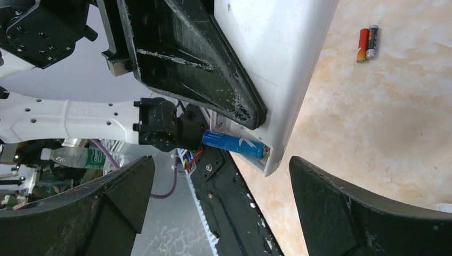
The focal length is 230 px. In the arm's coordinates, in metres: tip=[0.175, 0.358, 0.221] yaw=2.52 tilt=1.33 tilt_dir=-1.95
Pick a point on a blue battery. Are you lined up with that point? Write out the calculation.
Blue battery: at (217, 140)
Spot straight below the gripper: (340, 187)
Error right in the image ≈ 0.001 m
Error up in the image ≈ 0.013 m
Image right, in the arm's axes = (cos(yaw), sin(yaw)) = (cos(2.52), sin(2.52)) = (-0.813, 0.582)
Image up, in the arm's axes = (-sin(yaw), cos(yaw)) = (-0.582, -0.813)
Move = error right × image right + error up × image up = 0.001 × (-0.813, 0.582) + 0.013 × (-0.582, -0.813) = (-0.008, -0.010) m
New position = tip + move = (0.175, 0.358) + (-0.008, -0.010) = (0.167, 0.348) m
Length of the move = √((-0.008)² + (-0.010)²) = 0.013 m
Lined up (within 0.02 m)? 0.013 < 0.02, so yes
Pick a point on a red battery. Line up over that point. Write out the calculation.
Red battery: at (364, 31)
Spot straight below the gripper: (340, 187)
Error right in the image ≈ 0.071 m
Error up in the image ≈ 0.188 m
Image right, in the arm's axes = (cos(yaw), sin(yaw)) = (cos(2.52), sin(2.52)) = (-0.813, 0.582)
Image up, in the arm's axes = (-sin(yaw), cos(yaw)) = (-0.582, -0.813)
Move = error right × image right + error up × image up = 0.071 × (-0.813, 0.582) + 0.188 × (-0.582, -0.813) = (-0.167, -0.112) m
New position = tip + move = (0.175, 0.358) + (-0.167, -0.112) = (0.008, 0.246) m
Length of the move = √((-0.167)² + (-0.112)²) = 0.201 m
Lined up before the move (within 0.02 m)? 0.201 ≥ 0.02, so no
